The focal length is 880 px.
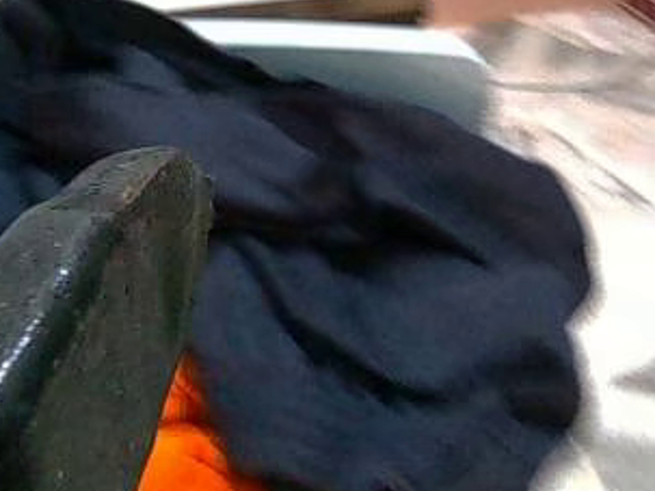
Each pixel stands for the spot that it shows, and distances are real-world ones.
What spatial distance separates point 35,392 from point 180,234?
0.116ft

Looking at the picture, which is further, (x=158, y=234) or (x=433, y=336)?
(x=433, y=336)

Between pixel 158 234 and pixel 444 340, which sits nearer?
pixel 158 234

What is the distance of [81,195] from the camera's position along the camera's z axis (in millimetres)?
84

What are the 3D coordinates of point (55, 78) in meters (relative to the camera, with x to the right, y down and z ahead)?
(-0.114, -0.070, 0.375)

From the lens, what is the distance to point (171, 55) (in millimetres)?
418

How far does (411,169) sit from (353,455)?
0.534 feet

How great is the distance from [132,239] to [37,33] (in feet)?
1.10

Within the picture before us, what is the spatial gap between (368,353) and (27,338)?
292 mm

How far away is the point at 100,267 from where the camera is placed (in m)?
0.07

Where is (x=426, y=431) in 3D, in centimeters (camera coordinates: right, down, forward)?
(3.6, 6.6, 32.3)

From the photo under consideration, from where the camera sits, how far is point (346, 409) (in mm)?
342

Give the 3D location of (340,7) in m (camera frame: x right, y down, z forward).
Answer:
(0.014, -0.274, 1.007)

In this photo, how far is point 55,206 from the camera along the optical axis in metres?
0.08

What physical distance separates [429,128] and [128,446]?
1.279 feet

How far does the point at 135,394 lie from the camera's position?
0.281 feet

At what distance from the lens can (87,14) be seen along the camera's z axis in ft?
1.37

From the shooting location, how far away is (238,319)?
1.171 feet

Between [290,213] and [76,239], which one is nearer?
[76,239]

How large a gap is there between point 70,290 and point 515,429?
10.41 inches

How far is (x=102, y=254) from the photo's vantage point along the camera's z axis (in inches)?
2.98
